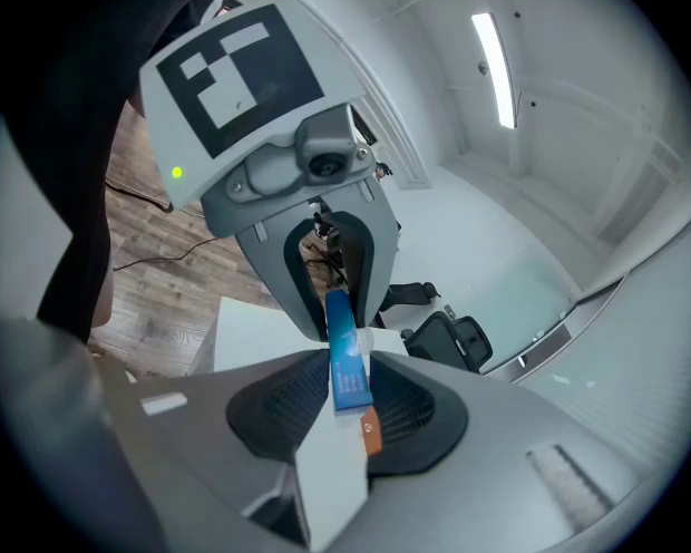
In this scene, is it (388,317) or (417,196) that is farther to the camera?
(417,196)

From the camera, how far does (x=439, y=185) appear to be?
2.502m

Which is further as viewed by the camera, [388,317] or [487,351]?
[388,317]

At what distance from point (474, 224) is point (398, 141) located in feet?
5.690

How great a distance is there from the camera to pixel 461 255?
78.20 inches

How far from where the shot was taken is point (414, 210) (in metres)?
2.686

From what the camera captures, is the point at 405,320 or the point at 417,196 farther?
the point at 417,196

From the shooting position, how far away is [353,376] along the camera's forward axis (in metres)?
0.082

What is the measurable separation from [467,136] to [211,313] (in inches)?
170.20

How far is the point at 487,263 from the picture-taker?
1.745m

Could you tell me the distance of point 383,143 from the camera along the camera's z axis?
2.336 metres

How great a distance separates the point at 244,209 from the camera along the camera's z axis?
102 mm

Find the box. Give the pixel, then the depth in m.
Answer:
(346, 362), 0.088 m

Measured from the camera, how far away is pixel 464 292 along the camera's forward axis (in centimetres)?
184.5

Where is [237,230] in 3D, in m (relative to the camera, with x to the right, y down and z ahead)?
(-0.075, -0.032, 0.104)

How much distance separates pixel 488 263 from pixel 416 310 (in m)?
1.140

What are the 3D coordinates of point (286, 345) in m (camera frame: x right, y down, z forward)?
(-0.130, 0.153, 0.351)
